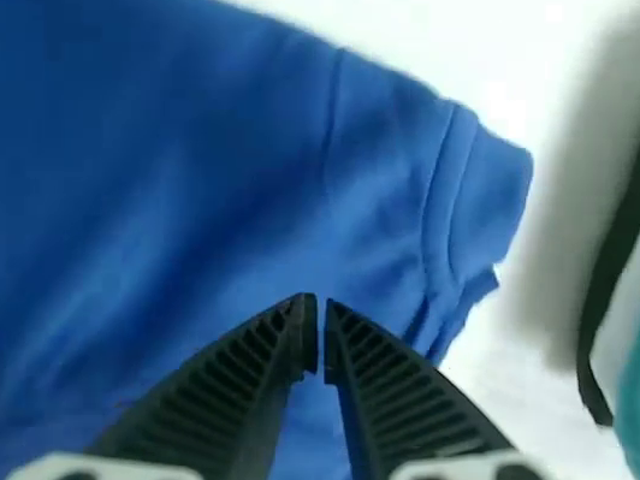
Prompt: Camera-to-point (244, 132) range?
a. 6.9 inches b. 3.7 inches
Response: a.

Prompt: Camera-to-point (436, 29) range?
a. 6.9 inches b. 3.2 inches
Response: a.

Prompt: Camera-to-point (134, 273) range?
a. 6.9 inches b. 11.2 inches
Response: a.

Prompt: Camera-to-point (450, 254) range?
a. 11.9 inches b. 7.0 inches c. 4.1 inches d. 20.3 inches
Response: b.

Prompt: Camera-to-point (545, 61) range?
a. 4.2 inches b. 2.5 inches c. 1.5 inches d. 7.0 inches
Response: d.

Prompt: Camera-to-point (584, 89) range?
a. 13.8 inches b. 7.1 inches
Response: b.

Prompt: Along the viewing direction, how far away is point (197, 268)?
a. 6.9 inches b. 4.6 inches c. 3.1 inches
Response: a.

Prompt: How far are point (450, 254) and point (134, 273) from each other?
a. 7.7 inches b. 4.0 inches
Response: b.

